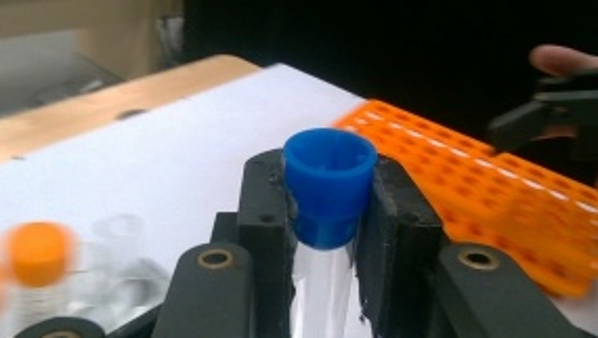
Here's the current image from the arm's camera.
For my depth test, please say which of the spot at (307, 51) and the blue-capped tube at (328, 189) is the farther object. The spot at (307, 51)
Say which is nearer to the lens: the spot at (284, 11) or the spot at (105, 213). The spot at (105, 213)
Given the spot at (525, 124) and the spot at (38, 141), return the one closer to the camera. The spot at (525, 124)
What is the depth value of the spot at (179, 183)? ~39 cm
What's the depth to the spot at (267, 244)? ~8 cm
